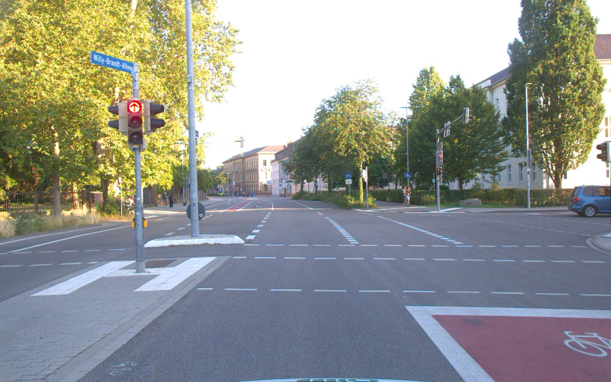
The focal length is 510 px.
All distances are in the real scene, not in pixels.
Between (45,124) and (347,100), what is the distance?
80.8 feet

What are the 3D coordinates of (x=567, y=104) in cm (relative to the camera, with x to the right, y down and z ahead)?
(1922, -595, 3848)

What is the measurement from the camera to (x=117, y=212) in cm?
3642

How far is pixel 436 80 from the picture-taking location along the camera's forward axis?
2147 inches

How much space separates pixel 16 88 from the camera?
23.6 m

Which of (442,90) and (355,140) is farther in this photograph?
(442,90)

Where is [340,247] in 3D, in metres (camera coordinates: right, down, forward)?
(0.84, 1.59, 14.48)

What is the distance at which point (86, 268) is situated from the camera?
1119 cm

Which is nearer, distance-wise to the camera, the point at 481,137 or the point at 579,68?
the point at 579,68

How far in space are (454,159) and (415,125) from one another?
4660 mm

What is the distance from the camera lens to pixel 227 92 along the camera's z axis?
42.2 m

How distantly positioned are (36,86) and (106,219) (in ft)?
31.7

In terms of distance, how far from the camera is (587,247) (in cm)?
1456

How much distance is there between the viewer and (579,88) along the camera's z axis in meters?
38.7

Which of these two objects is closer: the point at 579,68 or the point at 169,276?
the point at 169,276

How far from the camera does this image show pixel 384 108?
43.1 meters

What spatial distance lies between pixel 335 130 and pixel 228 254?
111 ft

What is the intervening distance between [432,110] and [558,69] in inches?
425

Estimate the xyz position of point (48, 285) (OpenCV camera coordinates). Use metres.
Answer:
(-4.75, 1.68, 9.30)

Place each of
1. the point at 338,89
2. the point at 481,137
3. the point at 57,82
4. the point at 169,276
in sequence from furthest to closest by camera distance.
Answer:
the point at 338,89
the point at 481,137
the point at 57,82
the point at 169,276

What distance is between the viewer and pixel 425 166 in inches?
1862

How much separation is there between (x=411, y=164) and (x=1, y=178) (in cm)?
4073

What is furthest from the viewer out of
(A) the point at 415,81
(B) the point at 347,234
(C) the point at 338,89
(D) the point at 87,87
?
(A) the point at 415,81
